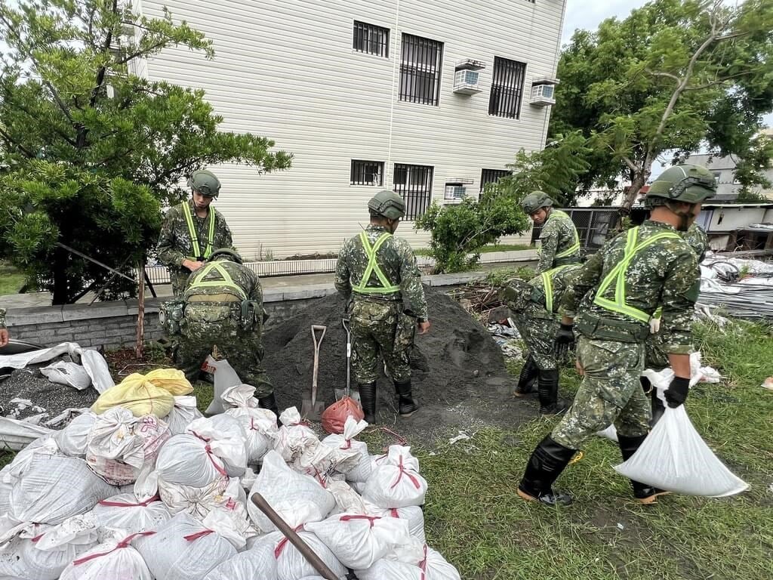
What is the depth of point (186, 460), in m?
2.016
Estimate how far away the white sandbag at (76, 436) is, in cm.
214.3
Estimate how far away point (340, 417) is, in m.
3.242
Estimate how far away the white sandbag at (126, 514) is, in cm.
185.4
